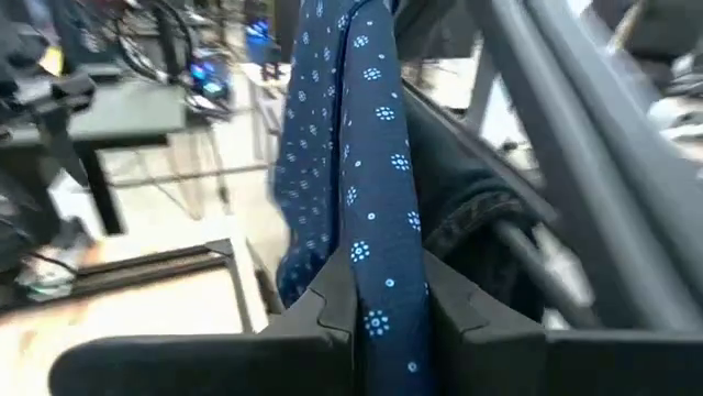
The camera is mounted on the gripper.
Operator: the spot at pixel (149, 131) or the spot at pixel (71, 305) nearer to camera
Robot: Pretty sure it's the spot at pixel (71, 305).
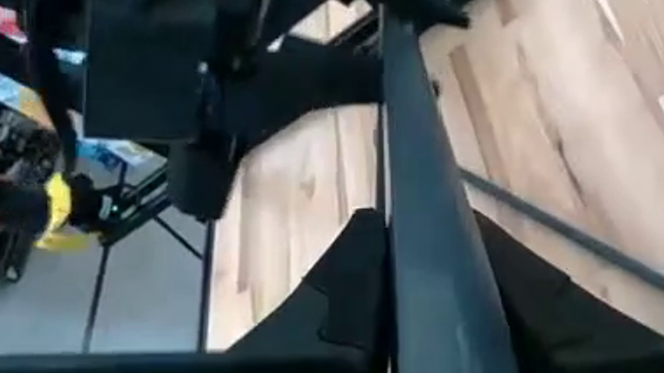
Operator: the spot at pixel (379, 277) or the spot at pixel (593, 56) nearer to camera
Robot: Pretty sure it's the spot at pixel (379, 277).
